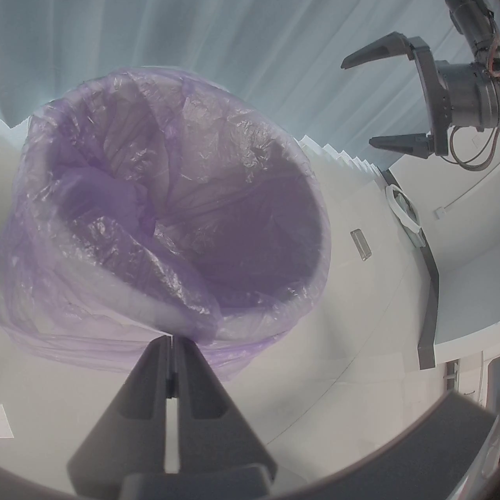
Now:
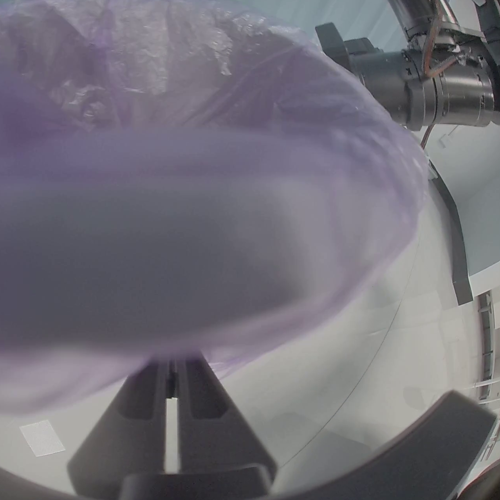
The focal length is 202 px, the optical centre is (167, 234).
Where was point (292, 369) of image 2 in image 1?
[242, 394]
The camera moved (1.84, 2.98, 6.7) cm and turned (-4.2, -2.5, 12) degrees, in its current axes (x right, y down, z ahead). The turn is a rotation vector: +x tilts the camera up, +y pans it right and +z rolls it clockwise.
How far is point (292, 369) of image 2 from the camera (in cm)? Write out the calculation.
In image 1: (242, 394)
Lens distortion: too large to triangulate
Estimated depth ≈ 21.0 cm
